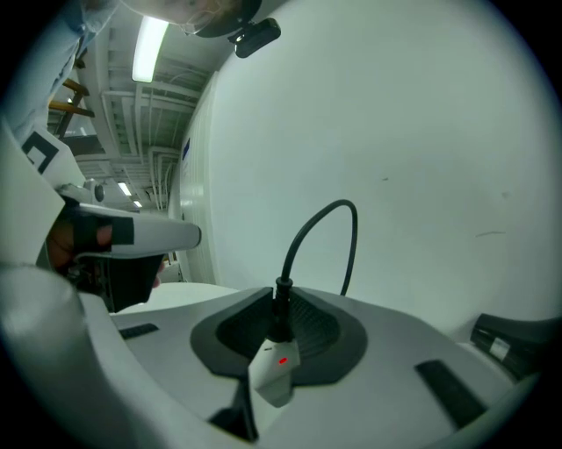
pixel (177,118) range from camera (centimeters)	97
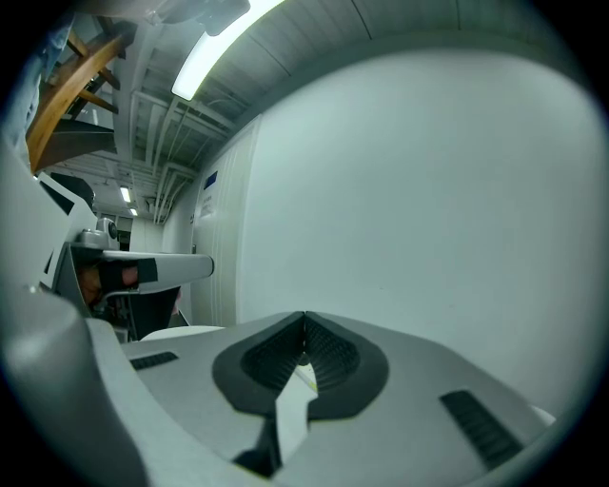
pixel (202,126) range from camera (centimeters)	86
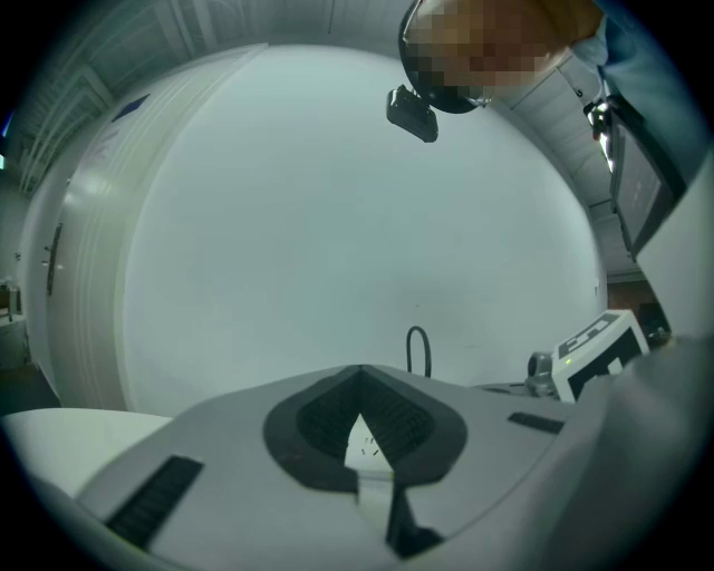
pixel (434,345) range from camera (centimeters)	31
